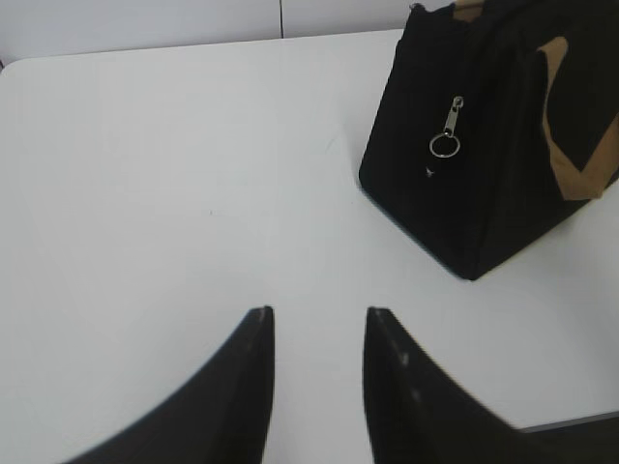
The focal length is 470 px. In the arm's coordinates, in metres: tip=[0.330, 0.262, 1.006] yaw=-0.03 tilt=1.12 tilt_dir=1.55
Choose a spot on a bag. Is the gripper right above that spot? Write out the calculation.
Bag: pixel (485, 154)
Spot straight below the gripper: below the image
Offset right in the image: about 0.128 m
Offset up in the image: about 0.230 m
Image right, in the arm's axes = (cos(yaw), sin(yaw)) = (cos(-0.03), sin(-0.03)) = (1.000, -0.030)
Image up, in the arm's axes = (-sin(yaw), cos(yaw)) = (0.030, 1.000)
Move = offset right * image right + offset up * image up = 0.128 * (1.000, -0.030) + 0.230 * (0.030, 1.000) = (0.135, 0.226) m
Goal = tip + move = (0.330, 0.262) + (0.135, 0.226) = (0.465, 0.488) m
Length of the move = sqrt(0.135^2 + 0.226^2) = 0.263 m
Lined up (within 0.02 m)? 0.263 >= 0.02, so no
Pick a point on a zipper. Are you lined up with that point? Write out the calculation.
Zipper: pixel (449, 128)
Spot straight below the gripper: below the image
Offset right in the image: about 0.105 m
Offset up in the image: about 0.258 m
Image right, in the arm's axes = (cos(yaw), sin(yaw)) = (cos(-0.03), sin(-0.03)) = (1.000, -0.030)
Image up, in the arm's axes = (-sin(yaw), cos(yaw)) = (0.030, 1.000)
Move = offset right * image right + offset up * image up = 0.105 * (1.000, -0.030) + 0.258 * (0.030, 1.000) = (0.113, 0.255) m
Goal = tip + move = (0.330, 0.262) + (0.113, 0.255) = (0.443, 0.517) m
Length of the move = sqrt(0.113^2 + 0.255^2) = 0.279 m
Lined up (within 0.02 m)? 0.279 >= 0.02, so no
